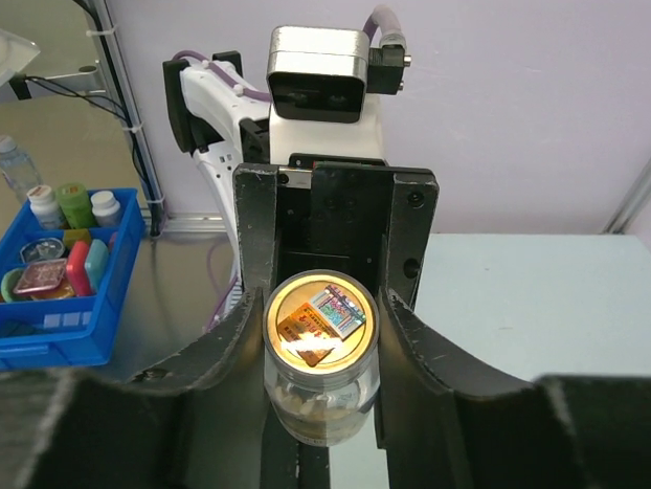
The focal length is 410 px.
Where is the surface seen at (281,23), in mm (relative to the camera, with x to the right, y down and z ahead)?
(-69, -343, 636)

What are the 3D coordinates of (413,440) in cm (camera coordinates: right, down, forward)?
(1.6, 3.6, 7.3)

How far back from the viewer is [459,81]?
0.711 m

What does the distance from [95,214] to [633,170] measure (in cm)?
108.7

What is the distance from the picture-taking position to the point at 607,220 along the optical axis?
94.0 centimetres

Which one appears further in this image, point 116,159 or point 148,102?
point 116,159

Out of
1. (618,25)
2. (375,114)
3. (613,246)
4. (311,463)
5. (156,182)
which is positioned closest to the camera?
(375,114)

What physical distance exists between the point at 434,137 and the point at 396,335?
29.45 inches

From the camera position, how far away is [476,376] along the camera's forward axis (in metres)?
0.070

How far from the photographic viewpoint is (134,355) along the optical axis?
643mm

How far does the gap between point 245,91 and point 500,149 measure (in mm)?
586

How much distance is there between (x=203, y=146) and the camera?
1.744ft

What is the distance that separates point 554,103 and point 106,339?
859 mm

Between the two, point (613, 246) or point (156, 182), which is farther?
point (613, 246)

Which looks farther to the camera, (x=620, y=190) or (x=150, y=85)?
(x=620, y=190)

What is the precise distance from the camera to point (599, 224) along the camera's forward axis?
947mm

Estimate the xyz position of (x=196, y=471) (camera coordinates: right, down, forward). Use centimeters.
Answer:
(-2.0, 3.5, 6.2)

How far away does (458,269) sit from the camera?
80.6cm

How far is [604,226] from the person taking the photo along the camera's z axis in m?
0.953

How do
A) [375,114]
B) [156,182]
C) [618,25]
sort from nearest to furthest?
1. [375,114]
2. [618,25]
3. [156,182]

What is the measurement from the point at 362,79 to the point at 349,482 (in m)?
0.510

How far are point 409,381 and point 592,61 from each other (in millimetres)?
831

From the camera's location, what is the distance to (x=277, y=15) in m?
0.628
